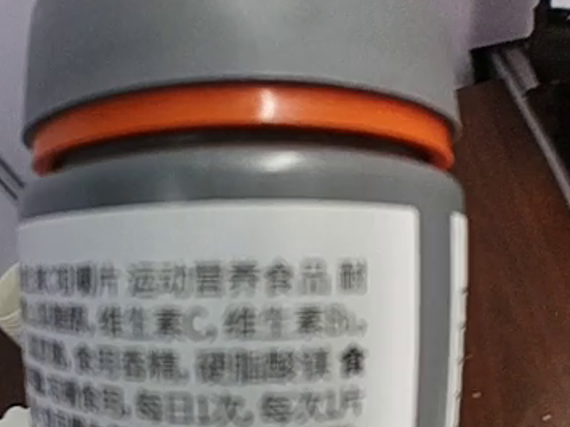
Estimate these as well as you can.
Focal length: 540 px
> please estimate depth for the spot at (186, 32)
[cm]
Close to 4.2 centimeters.
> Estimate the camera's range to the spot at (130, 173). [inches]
It's about 1.6 inches away.
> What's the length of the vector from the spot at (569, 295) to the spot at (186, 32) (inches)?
About 16.5 inches apart.
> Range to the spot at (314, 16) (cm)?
I'd say 4.3 centimeters.
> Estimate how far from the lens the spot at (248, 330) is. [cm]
I'd estimate 3.9 centimeters.
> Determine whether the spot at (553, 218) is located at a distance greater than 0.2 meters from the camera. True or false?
True
